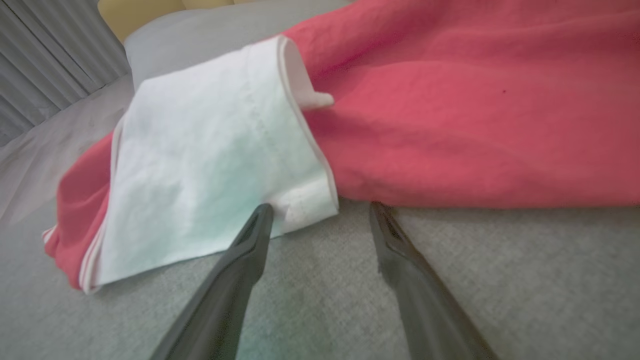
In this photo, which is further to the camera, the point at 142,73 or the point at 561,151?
the point at 142,73

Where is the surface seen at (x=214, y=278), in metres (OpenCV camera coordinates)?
(-0.030, 0.025, 0.068)

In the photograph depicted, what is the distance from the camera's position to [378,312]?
7.8cm

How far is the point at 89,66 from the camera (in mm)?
2428

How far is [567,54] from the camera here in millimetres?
114

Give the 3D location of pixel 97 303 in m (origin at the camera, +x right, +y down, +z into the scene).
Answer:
(-0.103, 0.052, 0.107)

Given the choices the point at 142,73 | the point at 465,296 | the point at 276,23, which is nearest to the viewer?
the point at 465,296

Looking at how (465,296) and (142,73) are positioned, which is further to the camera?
(142,73)

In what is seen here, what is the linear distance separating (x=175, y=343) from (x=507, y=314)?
0.089 meters

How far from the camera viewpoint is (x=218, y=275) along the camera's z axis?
0.069 m

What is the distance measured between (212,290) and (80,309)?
0.098m

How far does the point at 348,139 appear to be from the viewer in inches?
4.14

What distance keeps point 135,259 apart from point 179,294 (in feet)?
0.095

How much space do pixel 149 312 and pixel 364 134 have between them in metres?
0.115

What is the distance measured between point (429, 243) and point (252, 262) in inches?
2.43

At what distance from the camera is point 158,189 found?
0.338 feet

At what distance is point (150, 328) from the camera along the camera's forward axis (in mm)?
92

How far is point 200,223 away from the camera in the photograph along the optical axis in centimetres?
10.4

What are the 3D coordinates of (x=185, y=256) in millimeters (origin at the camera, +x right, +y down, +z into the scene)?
(-60, 30, 108)

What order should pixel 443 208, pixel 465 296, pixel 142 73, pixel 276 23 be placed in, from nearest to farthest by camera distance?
pixel 465 296 → pixel 443 208 → pixel 276 23 → pixel 142 73

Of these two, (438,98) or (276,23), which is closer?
(438,98)

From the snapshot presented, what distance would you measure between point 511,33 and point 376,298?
153 millimetres

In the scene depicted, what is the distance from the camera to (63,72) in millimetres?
2327
